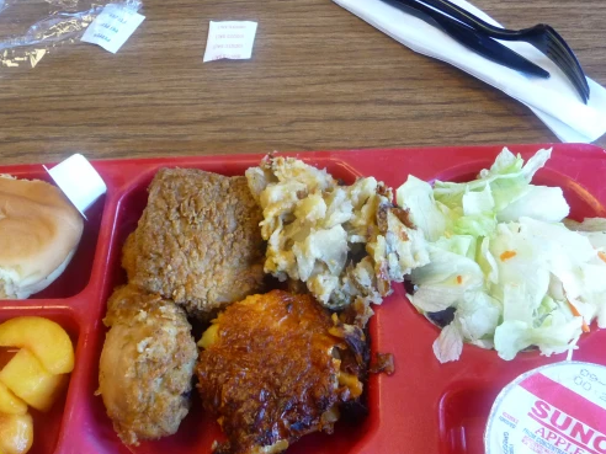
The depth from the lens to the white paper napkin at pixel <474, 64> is 0.445 metres.
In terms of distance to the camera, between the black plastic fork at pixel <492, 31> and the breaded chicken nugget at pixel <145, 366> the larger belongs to the black plastic fork.
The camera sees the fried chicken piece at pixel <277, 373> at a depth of 0.339 metres.
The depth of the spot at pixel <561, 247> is 0.357 metres.
